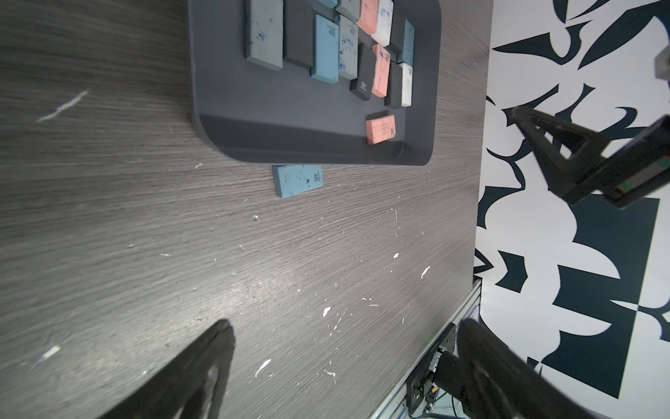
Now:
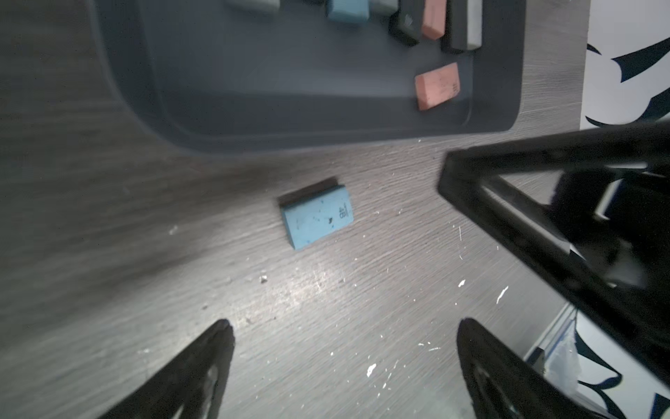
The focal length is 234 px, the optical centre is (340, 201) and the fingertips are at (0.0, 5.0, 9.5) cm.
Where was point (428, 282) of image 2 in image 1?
[372, 249]
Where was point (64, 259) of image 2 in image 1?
[122, 170]
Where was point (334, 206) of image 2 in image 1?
[311, 171]
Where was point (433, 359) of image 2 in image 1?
[373, 313]
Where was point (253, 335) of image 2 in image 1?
[244, 260]
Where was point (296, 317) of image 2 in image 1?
[275, 254]
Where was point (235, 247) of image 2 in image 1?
[238, 188]
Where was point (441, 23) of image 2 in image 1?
[384, 88]
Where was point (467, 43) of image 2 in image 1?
[401, 102]
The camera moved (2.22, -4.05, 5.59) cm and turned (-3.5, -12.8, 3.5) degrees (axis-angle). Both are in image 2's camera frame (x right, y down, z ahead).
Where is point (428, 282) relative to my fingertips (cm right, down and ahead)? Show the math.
In image 1: (372, 249)
Lens distortion: small
With the camera's turn undone = (372, 249) rotated by (3.5, 12.8, -3.5) degrees = (430, 233)
Parallax in y = 233 - 282 = -49 px
Pixels from centre = 233 - 201 = 32 px
Depth = (focal length × move down - pixels from centre × move ahead) / parallax = (234 × (-4.05) - 32 × 5.59) / (-49) = (-947.7 - 178.88) / (-49) = -1126.58 / (-49) = 23.0 cm
Right of the camera ≈ 8.6 cm
Down from the camera ≈ 7.5 cm
Offset = (right, down, depth) - fingertips = (8.6, 7.5, 23.0) - (0.0, 5.0, 9.5) = (8.6, 2.5, 13.5) cm
Is that point where the fingertips would close? no
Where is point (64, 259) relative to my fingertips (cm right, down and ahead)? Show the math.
In image 1: (122, 170)
Lens distortion: small
With the camera's turn undone = (122, 170) rotated by (3.5, 12.8, -3.5) degrees = (201, 171)
Parallax in x = 201 - 64 = 137 px
Pixels from centre = 201 - 340 = -139 px
Depth = (focal length × move right - pixels from centre × move ahead) / parallax = (234 × 2.22 - (-139) × 5.59) / 137 = (519.48 - (-777.01)) / 137 = 1296.49 / 137 = 9.5 cm
Right of the camera ≈ -11.2 cm
Down from the camera ≈ 2.2 cm
Offset = (right, down, depth) - fingertips = (-11.2, 2.2, 9.5) - (0.0, 5.0, 9.5) = (-11.2, -2.8, 0.0) cm
Is that point where the fingertips would close? no
